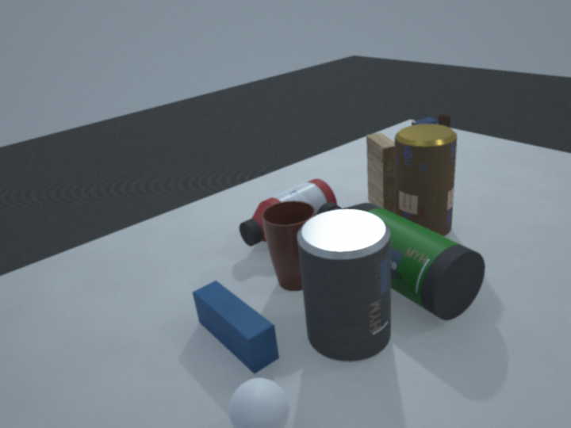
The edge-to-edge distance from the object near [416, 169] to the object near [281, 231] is 11.8 cm.
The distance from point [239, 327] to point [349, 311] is 9.3 cm.
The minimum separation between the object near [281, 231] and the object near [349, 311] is 3.8 cm.
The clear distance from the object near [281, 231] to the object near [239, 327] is 6.0 cm.
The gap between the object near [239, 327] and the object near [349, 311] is 2.9 cm.
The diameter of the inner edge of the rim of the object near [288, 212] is 5.1 cm.
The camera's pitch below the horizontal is 27°.
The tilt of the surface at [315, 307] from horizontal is 90°.
